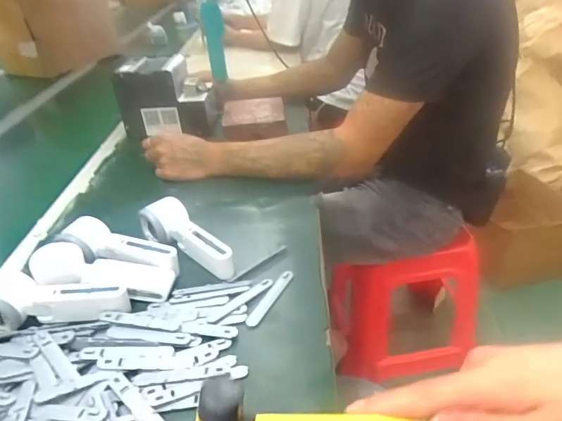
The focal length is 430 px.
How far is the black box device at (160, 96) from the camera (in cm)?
94.3
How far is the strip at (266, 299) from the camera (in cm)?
49.9
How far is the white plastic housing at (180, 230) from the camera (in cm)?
56.8
